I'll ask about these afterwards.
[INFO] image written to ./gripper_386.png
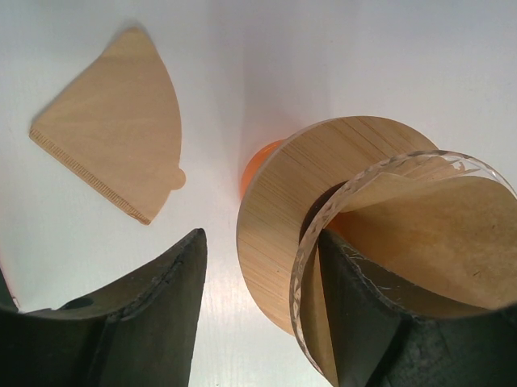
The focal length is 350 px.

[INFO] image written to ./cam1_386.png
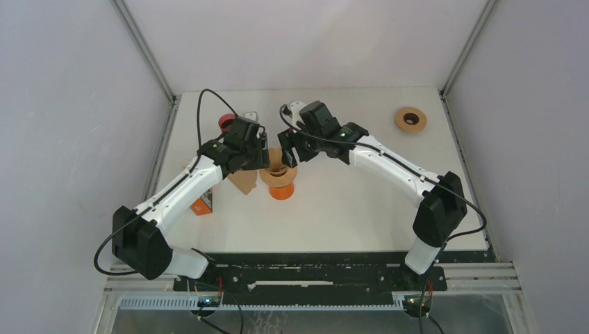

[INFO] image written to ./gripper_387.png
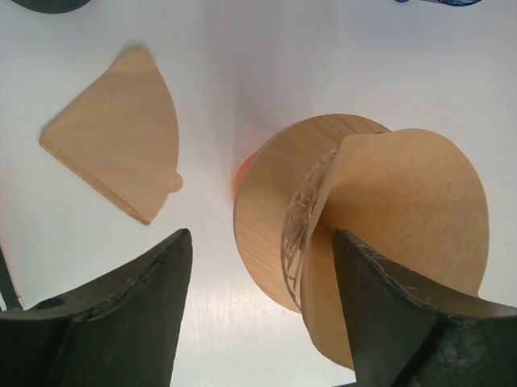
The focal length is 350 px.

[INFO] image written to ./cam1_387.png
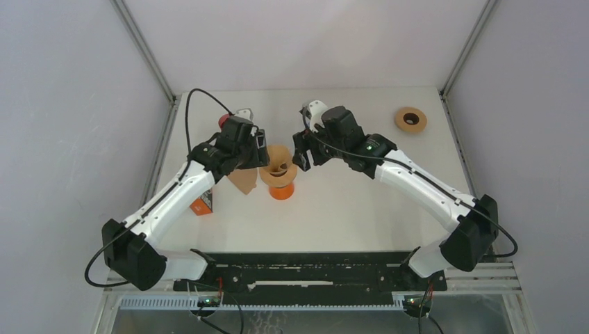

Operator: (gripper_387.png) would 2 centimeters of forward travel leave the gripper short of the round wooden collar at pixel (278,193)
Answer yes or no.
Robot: yes
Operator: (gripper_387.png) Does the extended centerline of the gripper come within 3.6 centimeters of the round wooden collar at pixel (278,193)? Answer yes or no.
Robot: yes
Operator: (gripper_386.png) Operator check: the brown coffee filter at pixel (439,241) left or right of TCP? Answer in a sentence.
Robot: The brown coffee filter at pixel (439,241) is positioned to the gripper's right.
